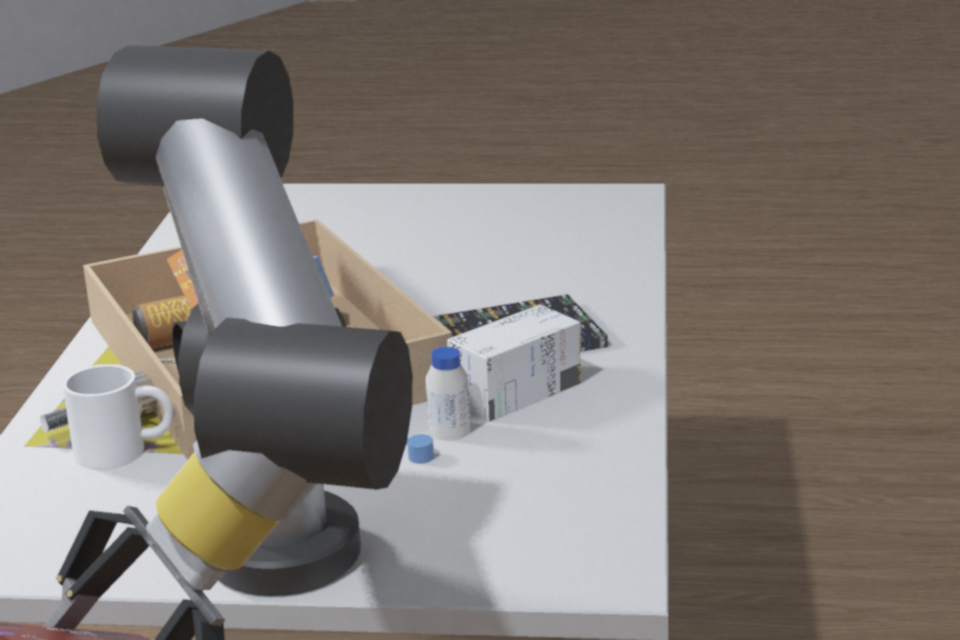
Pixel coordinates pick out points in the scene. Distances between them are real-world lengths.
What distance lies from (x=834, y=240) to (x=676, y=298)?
50.7 cm

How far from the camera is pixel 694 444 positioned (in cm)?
302.6

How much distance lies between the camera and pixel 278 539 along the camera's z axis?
1475mm

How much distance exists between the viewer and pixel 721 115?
4.814m

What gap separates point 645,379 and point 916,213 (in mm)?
2401

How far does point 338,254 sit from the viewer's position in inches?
80.78

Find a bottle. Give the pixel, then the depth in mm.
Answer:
(447, 395), 1698 mm

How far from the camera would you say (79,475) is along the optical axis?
1.680 metres

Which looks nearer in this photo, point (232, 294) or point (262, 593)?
point (232, 294)

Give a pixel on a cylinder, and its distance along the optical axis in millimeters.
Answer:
(420, 449), 1670 millimeters

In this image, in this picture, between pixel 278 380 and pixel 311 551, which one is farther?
pixel 311 551

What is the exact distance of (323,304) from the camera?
1.131 metres

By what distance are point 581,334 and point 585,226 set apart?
0.382 meters

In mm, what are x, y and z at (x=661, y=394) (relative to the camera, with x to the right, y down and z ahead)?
(196, 80, 1798)

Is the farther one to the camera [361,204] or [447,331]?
[361,204]

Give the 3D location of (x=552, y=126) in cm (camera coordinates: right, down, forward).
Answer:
(20.8, -55.5, 477.6)

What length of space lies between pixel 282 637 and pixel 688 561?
0.658 m

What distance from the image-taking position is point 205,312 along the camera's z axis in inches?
54.08

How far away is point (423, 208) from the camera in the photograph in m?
2.350
